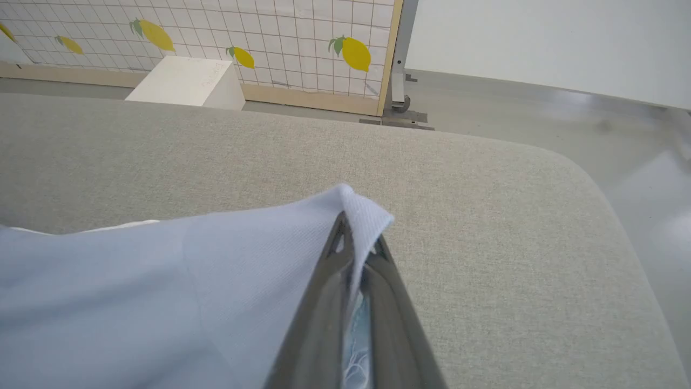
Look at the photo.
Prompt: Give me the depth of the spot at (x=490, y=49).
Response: Roughly 0.852 m.

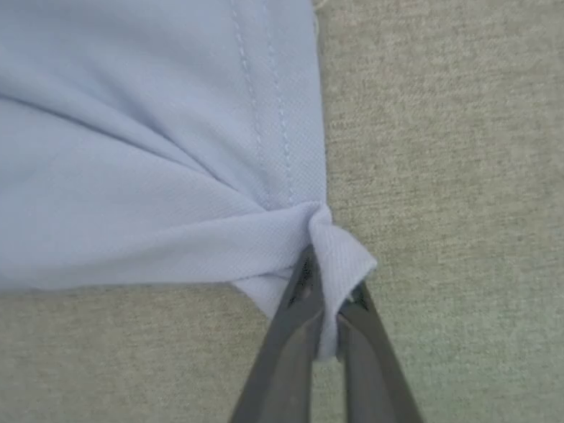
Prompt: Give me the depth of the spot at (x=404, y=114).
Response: Roughly 0.093 m.

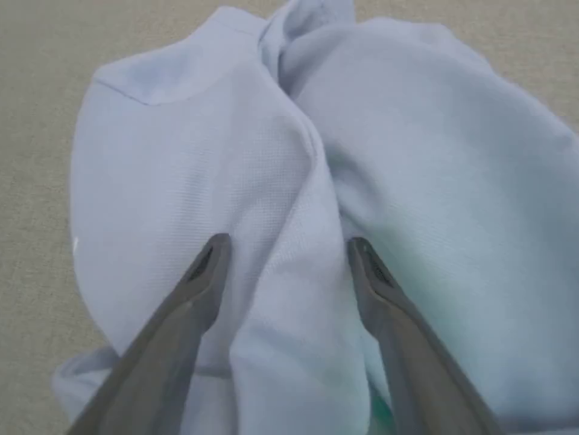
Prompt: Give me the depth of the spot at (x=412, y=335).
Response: Roughly 0.071 m.

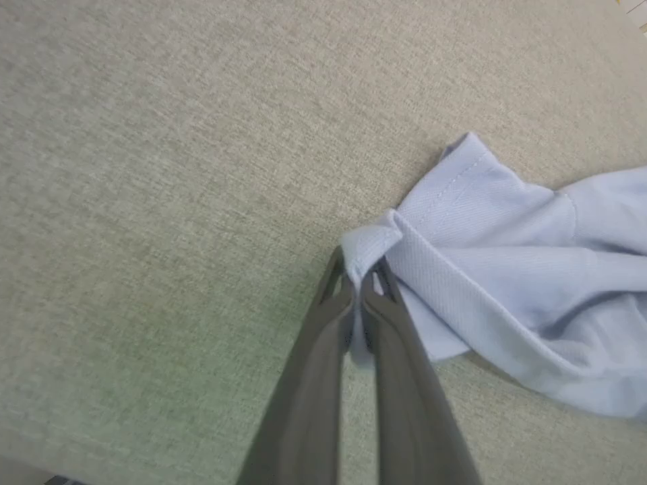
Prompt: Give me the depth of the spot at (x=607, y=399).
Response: Roughly 0.148 m.

